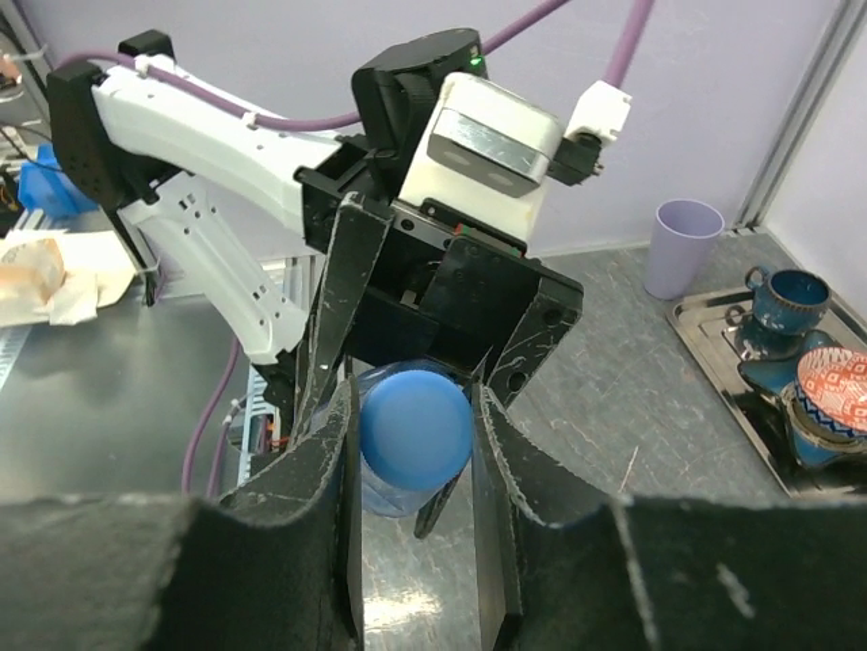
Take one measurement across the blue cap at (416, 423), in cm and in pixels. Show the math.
Physical size ~ 3.0 cm
Edges: (416, 370), (416, 490)
Size in pixels = 490 - 370 = 120 px
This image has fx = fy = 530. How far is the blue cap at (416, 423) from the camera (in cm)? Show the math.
Distance = focal length * physical size / size in pixels = 530 * 3.0 / 120 = 13.2 cm
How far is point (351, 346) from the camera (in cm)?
27.2
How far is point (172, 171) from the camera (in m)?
0.456
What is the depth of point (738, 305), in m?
0.768
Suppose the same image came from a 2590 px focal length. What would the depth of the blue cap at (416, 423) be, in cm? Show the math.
Distance = focal length * physical size / size in pixels = 2590 * 3.0 / 120 = 64.8 cm
